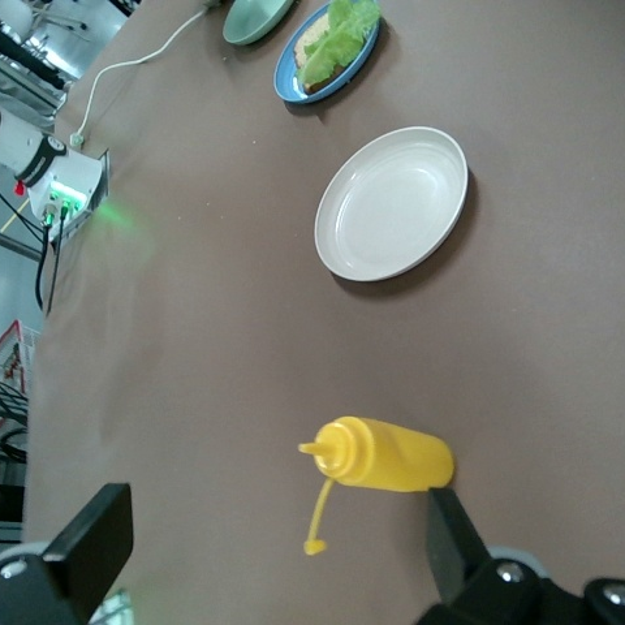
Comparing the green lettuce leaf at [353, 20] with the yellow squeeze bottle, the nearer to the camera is the yellow squeeze bottle.
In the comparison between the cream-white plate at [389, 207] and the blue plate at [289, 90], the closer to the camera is the cream-white plate.
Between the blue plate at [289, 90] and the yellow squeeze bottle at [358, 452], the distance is 64.7 cm.
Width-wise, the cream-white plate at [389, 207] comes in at 19.9 cm.
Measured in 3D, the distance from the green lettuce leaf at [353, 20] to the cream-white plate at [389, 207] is 32.6 cm.
